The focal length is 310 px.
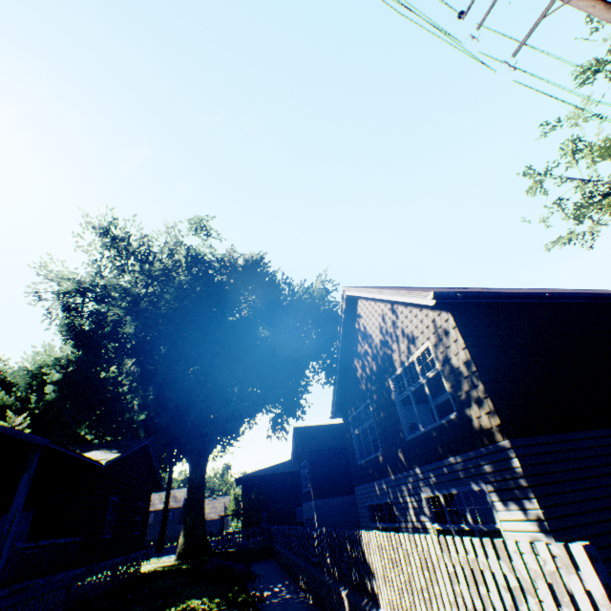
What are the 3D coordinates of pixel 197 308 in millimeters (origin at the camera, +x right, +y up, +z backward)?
(-10020, -309, -28250)

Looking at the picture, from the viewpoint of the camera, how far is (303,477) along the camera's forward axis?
2638 cm

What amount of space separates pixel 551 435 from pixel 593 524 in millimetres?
1485

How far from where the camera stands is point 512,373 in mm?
7008

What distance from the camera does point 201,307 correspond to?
2689 cm

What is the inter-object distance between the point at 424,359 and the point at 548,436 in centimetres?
1023

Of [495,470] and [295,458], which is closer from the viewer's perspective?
[495,470]

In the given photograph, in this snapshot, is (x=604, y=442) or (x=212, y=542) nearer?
(x=604, y=442)

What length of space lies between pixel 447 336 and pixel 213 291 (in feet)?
80.0

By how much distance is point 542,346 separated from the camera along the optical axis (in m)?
7.65

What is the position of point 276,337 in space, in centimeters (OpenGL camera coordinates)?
(-317, -348, -3325)

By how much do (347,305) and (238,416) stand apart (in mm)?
22087

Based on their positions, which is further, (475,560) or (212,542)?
(212,542)

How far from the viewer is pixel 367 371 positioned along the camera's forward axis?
12812mm

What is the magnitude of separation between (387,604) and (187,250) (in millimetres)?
31392

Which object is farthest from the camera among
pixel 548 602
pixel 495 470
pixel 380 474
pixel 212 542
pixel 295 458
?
pixel 212 542

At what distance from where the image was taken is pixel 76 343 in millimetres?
24359

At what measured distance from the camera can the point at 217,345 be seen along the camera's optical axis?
86.4 feet

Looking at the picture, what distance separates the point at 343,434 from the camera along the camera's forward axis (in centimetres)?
2597

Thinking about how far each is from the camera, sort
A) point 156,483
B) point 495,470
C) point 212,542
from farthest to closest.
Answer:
point 212,542
point 156,483
point 495,470

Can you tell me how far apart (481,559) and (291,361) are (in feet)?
99.0

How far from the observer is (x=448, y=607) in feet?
13.5

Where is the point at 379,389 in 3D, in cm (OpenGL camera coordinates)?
(283, -319, -1167)
